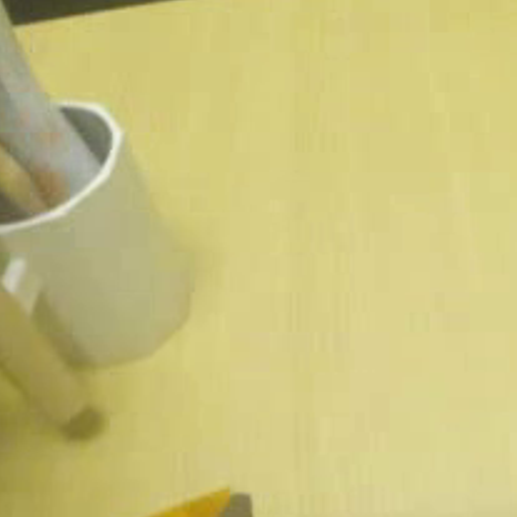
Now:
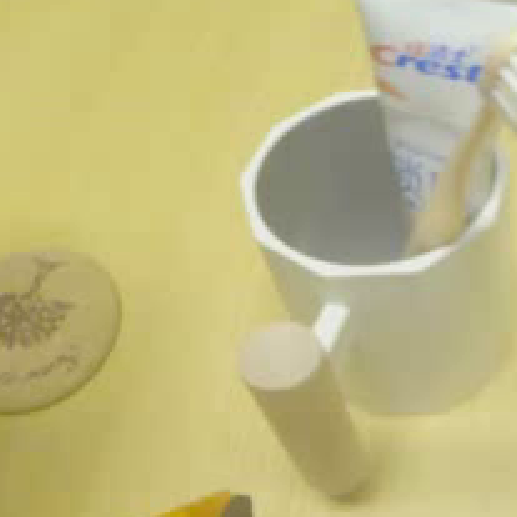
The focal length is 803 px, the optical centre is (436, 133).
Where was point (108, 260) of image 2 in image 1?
out of view
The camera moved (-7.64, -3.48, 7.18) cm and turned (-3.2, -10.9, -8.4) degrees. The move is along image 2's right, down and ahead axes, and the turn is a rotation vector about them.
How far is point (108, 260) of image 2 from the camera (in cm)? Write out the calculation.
Match in image 1: out of view, so can't triangulate
Depth by eye ≈ 34.0 cm
